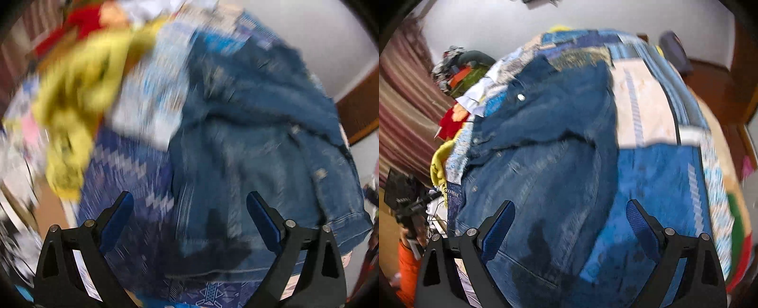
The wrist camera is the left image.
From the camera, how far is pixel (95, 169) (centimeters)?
About 14.2 cm
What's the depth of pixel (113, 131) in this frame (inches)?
About 5.6 in
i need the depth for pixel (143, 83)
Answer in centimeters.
About 15.0 cm
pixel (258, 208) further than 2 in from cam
Yes
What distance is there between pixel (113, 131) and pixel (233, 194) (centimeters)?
About 16.3 cm
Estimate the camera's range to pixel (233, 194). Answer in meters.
About 0.179 m
